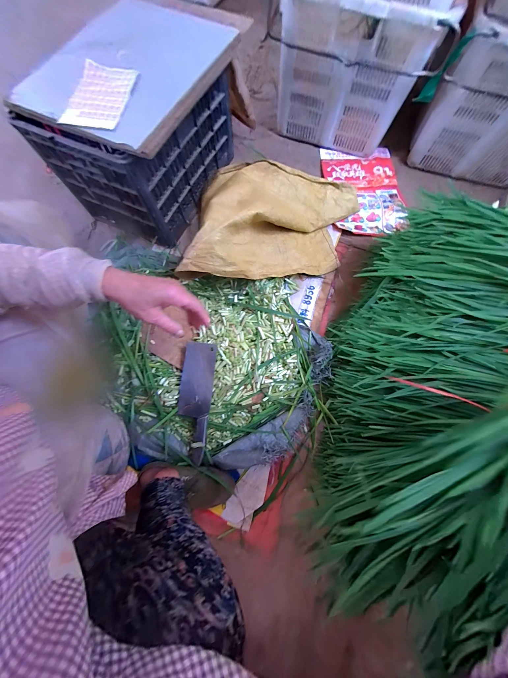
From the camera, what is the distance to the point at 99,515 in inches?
12.46

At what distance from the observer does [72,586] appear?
177 mm

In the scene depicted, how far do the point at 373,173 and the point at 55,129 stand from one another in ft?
3.08

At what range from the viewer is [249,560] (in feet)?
1.75

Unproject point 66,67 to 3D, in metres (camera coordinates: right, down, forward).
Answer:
(-0.523, -0.755, 0.615)

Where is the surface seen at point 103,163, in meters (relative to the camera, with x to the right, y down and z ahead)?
(-0.341, -0.399, 0.501)

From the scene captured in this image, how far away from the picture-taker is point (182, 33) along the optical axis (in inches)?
19.36

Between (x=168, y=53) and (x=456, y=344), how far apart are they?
91.5 cm

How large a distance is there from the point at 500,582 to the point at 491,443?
6.25 inches

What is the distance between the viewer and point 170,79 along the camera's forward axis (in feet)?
1.82

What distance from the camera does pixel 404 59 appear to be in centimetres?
57.7

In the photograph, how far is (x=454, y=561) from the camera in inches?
8.93

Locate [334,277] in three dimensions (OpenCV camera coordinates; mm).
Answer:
(264, -201, 723)

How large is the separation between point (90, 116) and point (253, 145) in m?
0.61

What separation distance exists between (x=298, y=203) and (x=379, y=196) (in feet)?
1.07

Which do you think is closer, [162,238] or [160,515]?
[160,515]

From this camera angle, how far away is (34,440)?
0.23m

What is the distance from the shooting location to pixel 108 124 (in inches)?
17.86

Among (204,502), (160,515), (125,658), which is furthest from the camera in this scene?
(204,502)

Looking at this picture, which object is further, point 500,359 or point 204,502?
point 204,502

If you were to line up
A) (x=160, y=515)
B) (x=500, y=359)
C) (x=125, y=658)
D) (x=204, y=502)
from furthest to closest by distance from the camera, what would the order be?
(x=204, y=502) > (x=500, y=359) > (x=160, y=515) > (x=125, y=658)

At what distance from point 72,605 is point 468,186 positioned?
4.392 ft

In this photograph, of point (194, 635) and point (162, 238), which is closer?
point (194, 635)
